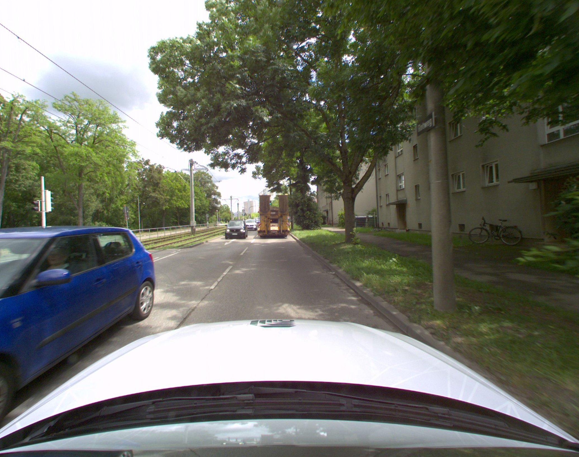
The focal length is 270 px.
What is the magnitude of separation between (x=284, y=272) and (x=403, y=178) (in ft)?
61.1

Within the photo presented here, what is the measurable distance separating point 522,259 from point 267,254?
10060 mm

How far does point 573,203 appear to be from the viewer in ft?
7.32

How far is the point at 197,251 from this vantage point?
522 inches

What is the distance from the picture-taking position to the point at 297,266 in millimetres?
8781

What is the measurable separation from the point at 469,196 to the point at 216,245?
1353 cm

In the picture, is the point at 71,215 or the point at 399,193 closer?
the point at 399,193

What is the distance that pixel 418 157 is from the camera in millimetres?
19012

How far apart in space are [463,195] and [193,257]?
13.5 m

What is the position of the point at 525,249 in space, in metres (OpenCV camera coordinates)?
(1.71, 0.15, 2.12)

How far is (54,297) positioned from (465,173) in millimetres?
16188

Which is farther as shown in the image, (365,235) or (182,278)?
(365,235)

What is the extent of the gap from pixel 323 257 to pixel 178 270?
4.94 metres

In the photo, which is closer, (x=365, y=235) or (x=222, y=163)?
(x=222, y=163)

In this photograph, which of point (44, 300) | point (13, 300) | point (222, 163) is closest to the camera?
point (13, 300)

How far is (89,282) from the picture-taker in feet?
9.27

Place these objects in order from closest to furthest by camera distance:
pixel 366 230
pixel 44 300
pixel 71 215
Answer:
pixel 44 300
pixel 366 230
pixel 71 215

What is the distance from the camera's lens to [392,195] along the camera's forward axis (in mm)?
24369

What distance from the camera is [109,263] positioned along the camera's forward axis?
3232mm

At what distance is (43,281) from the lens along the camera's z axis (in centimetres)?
231

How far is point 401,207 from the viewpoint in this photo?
76.5ft

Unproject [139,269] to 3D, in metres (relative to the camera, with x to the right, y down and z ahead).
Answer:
(-2.26, 0.60, 3.91)

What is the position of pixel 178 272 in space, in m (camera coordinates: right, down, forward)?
(-3.35, 1.30, 7.93)
